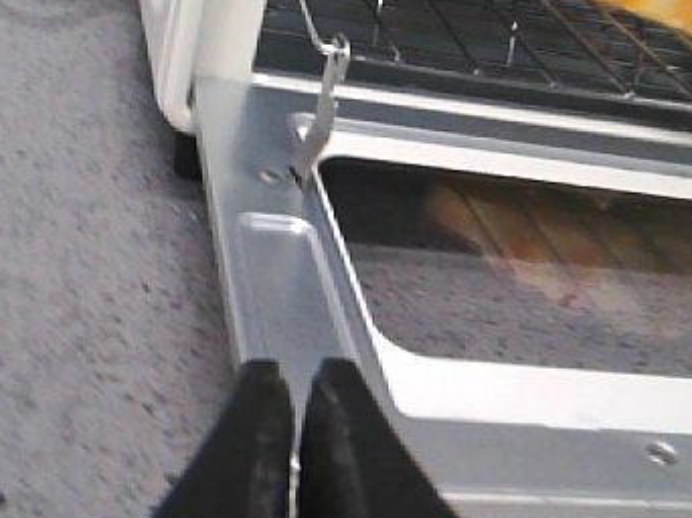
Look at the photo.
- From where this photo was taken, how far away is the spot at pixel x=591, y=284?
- ~329 millimeters
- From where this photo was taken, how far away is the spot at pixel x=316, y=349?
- ~208 millimeters
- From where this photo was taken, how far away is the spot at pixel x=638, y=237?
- ~365 millimeters
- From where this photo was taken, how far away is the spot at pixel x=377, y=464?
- ~90 millimeters
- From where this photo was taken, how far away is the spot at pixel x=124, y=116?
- ~361 millimeters
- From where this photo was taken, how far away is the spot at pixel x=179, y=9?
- ~286 millimeters
